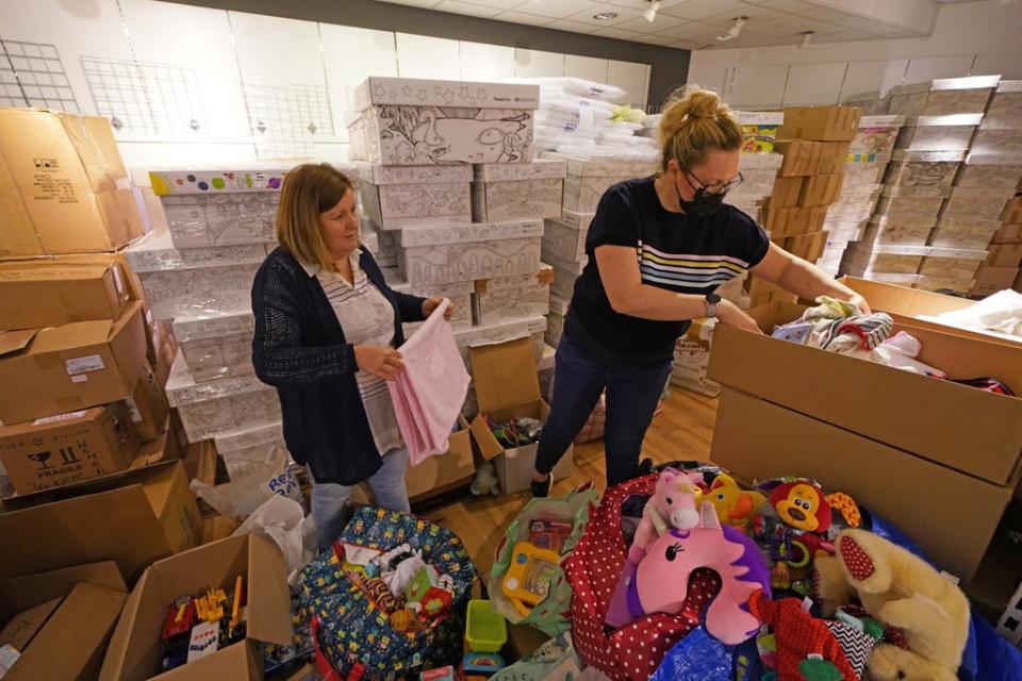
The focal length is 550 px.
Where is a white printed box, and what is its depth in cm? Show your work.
Location: (468, 251)
Edge pixels: (398, 258), (539, 245)
Apparent span = sqrt((539 - 398)^2 + (258 - 245)^2) = 142 px
Real span ≈ 56.2 cm
Depth = focal length * real span / apparent span = 550 * 56.2 / 142 = 217.7 cm
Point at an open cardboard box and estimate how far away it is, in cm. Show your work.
Location: (507, 403)
Edge pixels: (497, 345), (525, 488)
Apparent span = sqrt((525 - 497)^2 + (488 - 345)^2) = 146 px
Real span ≈ 63.5 cm
Depth = focal length * real span / apparent span = 550 * 63.5 / 146 = 239.2 cm
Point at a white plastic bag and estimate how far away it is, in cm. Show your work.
Location: (252, 486)
Edge pixels: (203, 500), (294, 474)
Apparent span = sqrt((294 - 203)^2 + (500 - 474)^2) = 95 px
Real span ≈ 34.2 cm
Depth = focal length * real span / apparent span = 550 * 34.2 / 95 = 198.0 cm
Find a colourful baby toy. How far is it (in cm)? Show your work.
Location: (711, 554)
Edge pixels: (639, 565), (769, 586)
Apparent span = sqrt((769 - 639)^2 + (586 - 565)^2) = 132 px
Real span ≈ 26.8 cm
Depth = focal length * real span / apparent span = 550 * 26.8 / 132 = 111.7 cm
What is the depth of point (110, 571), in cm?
157.2
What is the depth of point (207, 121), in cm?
291.9
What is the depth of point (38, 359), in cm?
180.9
